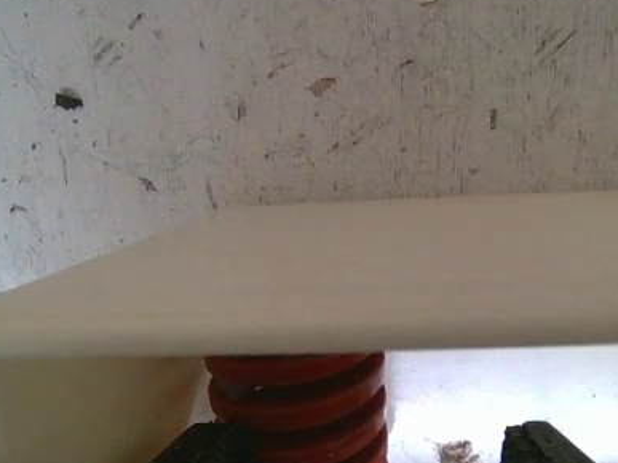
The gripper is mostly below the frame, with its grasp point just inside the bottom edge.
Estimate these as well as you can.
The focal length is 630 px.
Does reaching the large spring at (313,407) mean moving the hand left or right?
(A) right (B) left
B
